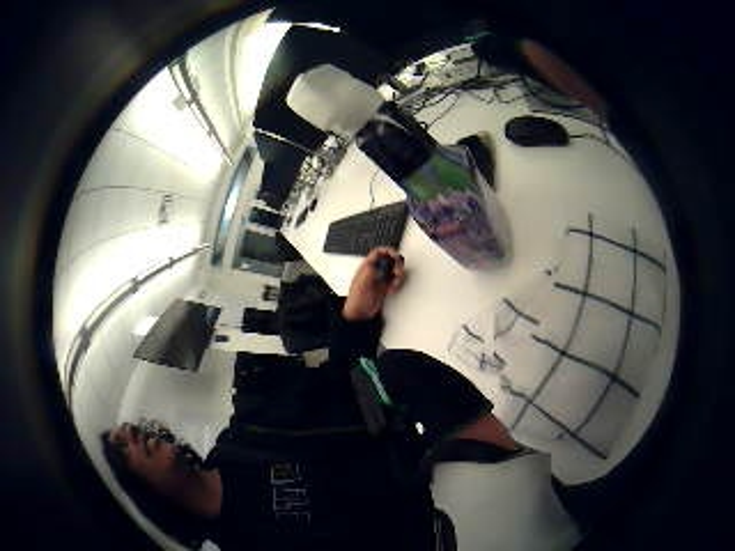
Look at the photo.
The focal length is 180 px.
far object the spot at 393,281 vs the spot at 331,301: The spot at 331,301.
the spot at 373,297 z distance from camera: 30 cm.
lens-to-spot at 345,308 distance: 31 cm.
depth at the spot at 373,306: 30 cm.
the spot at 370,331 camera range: 32 cm.
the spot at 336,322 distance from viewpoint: 32 cm.
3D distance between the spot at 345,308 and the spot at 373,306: 5 cm.
